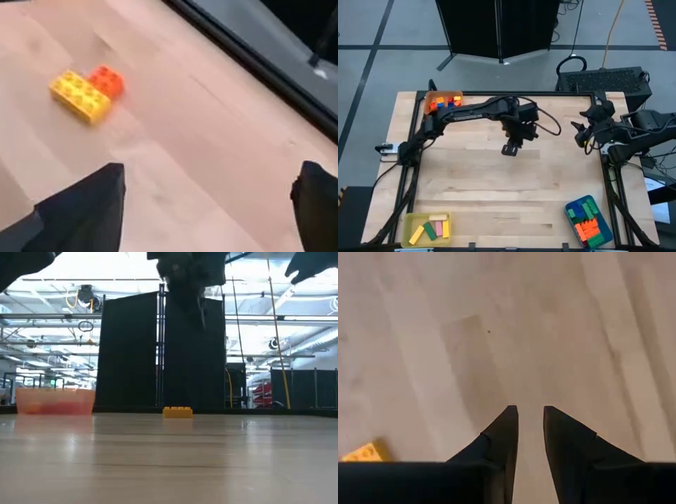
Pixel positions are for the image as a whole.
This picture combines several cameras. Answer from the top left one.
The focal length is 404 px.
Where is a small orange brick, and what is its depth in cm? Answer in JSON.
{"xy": [106, 79], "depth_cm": 46.4}
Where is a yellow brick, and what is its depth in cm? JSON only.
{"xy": [81, 95], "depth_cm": 44.7}
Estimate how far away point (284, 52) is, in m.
1.682
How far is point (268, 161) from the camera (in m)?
0.445
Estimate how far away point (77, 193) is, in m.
0.082
